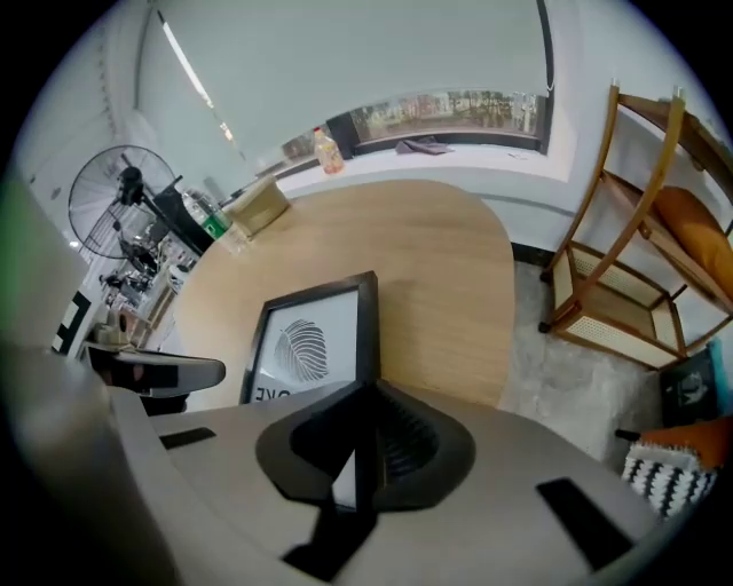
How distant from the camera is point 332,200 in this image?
0.363 metres

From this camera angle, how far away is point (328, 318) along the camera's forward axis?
154mm

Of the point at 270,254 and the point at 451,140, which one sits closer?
the point at 270,254

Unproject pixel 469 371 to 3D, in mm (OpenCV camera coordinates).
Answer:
(74, 58, 110)

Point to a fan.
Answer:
(120, 200)

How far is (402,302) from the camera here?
0.161 metres

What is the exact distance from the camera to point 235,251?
382 mm

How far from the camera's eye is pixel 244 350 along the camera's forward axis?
0.188 metres

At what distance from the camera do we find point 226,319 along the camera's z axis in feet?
0.795

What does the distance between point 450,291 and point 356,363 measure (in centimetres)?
10.4

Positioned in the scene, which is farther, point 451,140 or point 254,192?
point 451,140

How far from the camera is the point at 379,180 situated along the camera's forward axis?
640mm

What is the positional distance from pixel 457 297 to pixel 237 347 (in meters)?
0.272

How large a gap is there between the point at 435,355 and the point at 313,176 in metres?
1.117

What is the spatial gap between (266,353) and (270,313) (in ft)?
0.161

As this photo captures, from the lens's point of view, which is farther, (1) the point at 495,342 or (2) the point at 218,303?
(2) the point at 218,303

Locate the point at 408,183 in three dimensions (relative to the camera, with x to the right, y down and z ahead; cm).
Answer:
(8.0, -21.6, 30.6)

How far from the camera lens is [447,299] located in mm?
148
